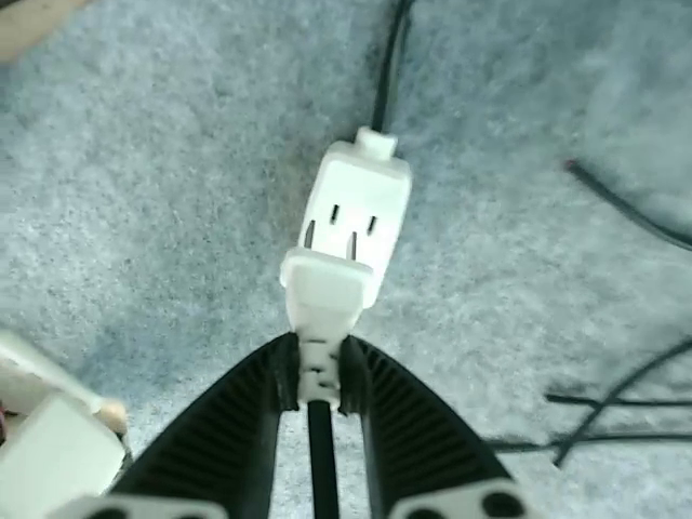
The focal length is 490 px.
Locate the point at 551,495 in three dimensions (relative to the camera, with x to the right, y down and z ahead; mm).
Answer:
(89, 109, 226)

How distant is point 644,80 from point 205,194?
0.141 metres

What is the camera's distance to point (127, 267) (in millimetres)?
189

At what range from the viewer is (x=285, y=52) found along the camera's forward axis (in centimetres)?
14.5

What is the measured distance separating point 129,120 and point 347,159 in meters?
0.076

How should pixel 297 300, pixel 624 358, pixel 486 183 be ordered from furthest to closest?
pixel 624 358 > pixel 486 183 > pixel 297 300

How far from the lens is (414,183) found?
0.160 metres

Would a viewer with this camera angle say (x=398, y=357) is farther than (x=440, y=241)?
Yes

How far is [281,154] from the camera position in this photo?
0.526 ft

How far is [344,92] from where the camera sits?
14.9 centimetres

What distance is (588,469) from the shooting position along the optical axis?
8.46 inches

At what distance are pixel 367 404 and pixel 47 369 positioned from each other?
170 millimetres

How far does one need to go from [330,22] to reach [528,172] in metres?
0.075

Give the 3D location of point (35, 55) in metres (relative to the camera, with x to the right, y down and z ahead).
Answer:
(-0.102, -0.064, 0.153)

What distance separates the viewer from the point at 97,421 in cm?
21.8

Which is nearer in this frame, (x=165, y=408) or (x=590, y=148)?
(x=590, y=148)

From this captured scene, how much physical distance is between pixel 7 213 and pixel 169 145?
74 mm

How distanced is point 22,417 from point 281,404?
0.595ft

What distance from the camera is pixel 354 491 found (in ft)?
0.791

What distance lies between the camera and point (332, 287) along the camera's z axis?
0.436 ft

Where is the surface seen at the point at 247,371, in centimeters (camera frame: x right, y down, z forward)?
(-2.5, 2.5, 10.9)

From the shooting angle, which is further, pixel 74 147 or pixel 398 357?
pixel 398 357

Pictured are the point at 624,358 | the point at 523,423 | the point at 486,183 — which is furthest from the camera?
the point at 523,423
